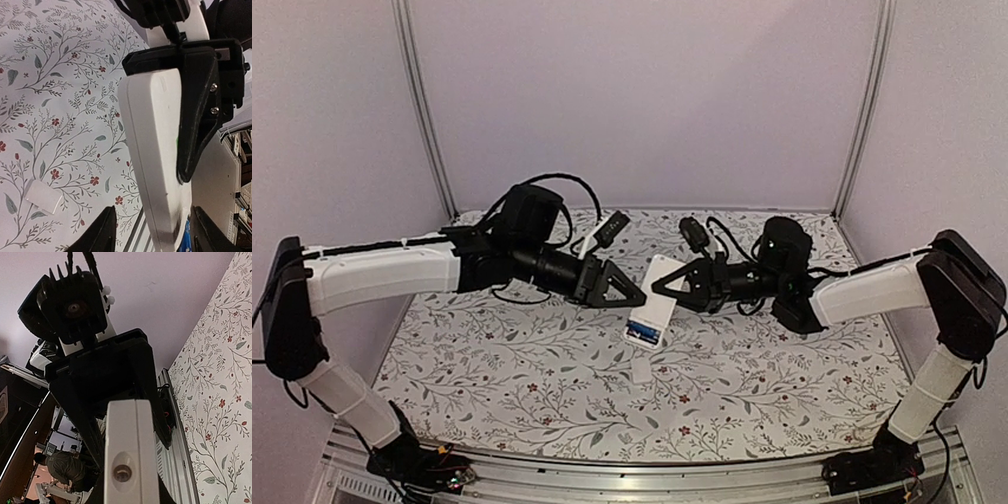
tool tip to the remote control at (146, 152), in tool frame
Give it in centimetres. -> left 0.3 cm, up 4.6 cm, back 0.3 cm
